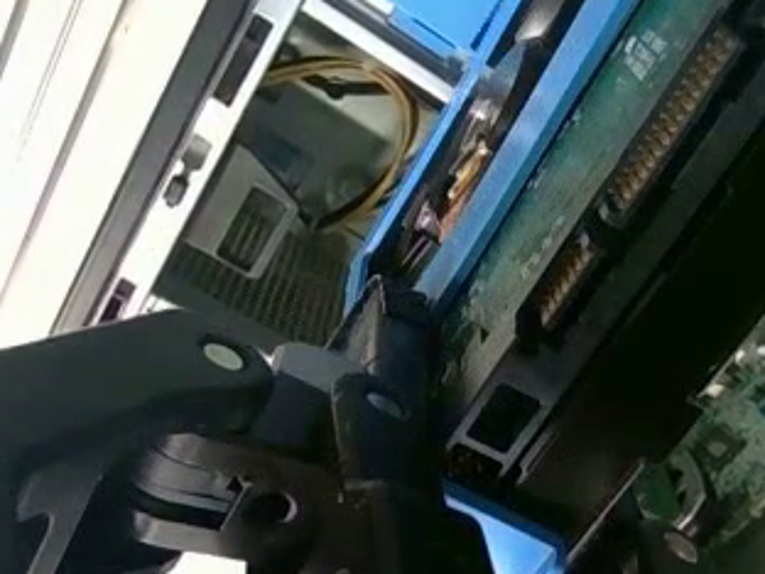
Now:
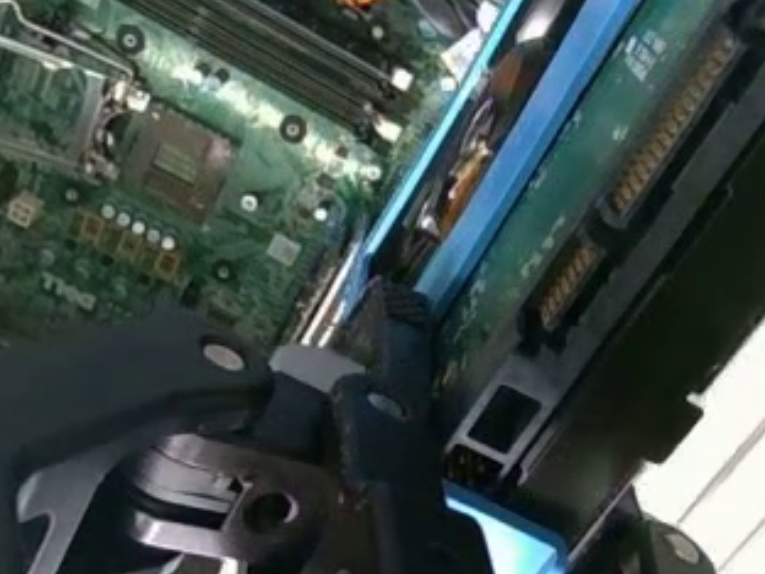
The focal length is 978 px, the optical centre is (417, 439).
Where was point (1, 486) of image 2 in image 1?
on the gripper
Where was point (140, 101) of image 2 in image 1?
hidden
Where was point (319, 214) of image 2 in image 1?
hidden
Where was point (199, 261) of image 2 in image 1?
hidden
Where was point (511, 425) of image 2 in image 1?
moved
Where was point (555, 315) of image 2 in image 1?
moved
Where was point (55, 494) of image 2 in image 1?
on the gripper
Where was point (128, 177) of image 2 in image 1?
hidden
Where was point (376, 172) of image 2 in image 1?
hidden
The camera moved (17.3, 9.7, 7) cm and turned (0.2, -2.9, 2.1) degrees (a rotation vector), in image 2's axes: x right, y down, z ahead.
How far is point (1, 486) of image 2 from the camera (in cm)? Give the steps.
Match in image 1: it moves with the camera, so can't triangulate
Estimated depth ≈ 7.8 cm
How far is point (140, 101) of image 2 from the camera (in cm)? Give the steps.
Match in image 1: hidden, so can't triangulate
Estimated depth ≈ 41.0 cm
